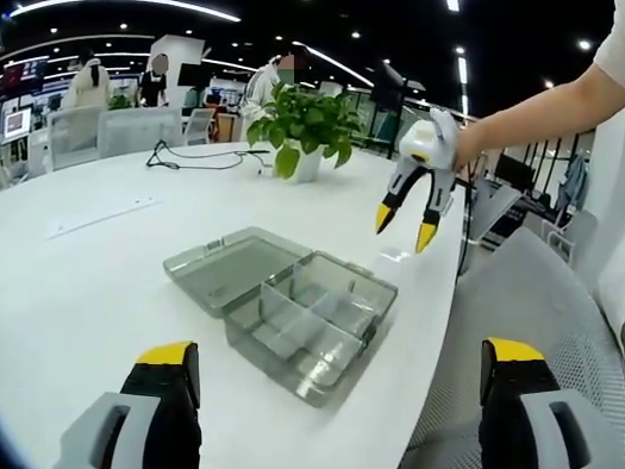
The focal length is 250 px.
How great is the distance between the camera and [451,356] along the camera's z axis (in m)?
0.241

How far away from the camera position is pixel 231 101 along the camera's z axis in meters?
4.927

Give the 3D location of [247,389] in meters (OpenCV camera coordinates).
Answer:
(-0.059, 0.131, 0.179)

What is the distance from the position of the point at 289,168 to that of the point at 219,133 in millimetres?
4239

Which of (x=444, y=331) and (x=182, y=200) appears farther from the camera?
(x=182, y=200)

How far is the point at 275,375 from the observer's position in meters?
0.195

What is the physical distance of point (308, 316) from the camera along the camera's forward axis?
212 mm

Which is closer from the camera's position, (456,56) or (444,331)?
(444,331)

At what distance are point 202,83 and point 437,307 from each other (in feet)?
13.656

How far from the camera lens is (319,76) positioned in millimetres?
5120

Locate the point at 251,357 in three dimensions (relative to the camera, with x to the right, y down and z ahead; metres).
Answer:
(-0.057, 0.111, 0.205)

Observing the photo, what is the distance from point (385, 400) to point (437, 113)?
33.2cm

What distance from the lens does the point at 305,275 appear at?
0.310 m

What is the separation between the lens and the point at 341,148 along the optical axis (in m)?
0.698

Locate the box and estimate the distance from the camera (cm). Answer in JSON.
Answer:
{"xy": [298, 308], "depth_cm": 21.7}

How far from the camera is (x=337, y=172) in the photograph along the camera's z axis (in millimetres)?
994

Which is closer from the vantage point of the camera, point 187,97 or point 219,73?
point 187,97

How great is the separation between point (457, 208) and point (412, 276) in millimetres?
663
